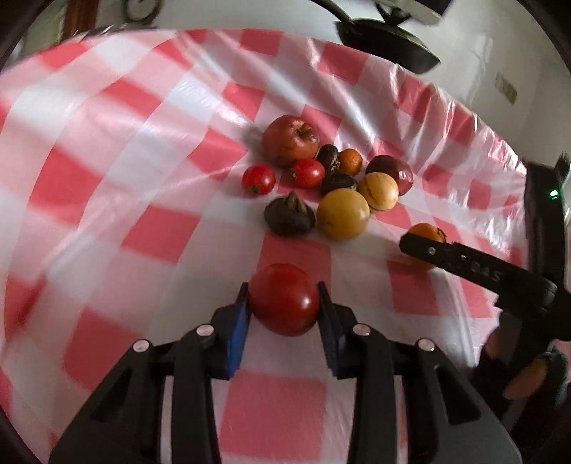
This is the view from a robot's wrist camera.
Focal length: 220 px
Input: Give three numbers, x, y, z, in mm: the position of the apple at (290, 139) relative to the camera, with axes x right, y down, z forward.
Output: (6, -102, 219)
